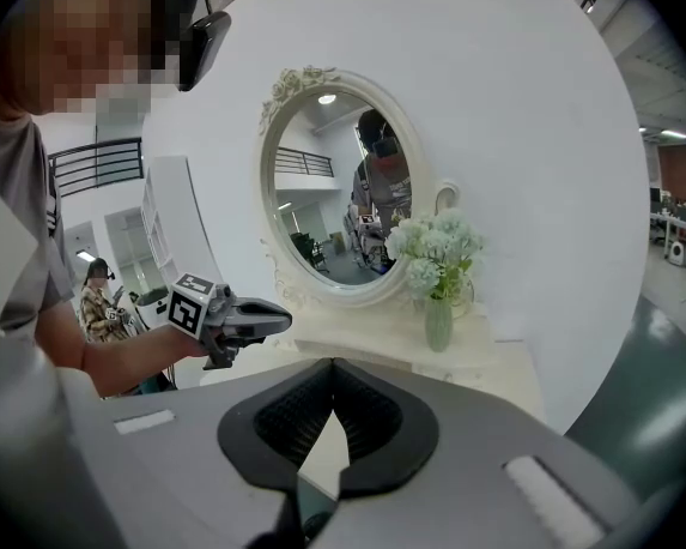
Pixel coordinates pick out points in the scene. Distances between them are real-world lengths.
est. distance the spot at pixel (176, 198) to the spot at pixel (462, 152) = 141.0cm
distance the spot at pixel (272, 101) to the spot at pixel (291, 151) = 16.7cm
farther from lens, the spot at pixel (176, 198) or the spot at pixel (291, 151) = the spot at pixel (176, 198)
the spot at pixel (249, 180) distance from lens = 57.0cm
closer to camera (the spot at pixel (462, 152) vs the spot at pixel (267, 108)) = the spot at pixel (462, 152)
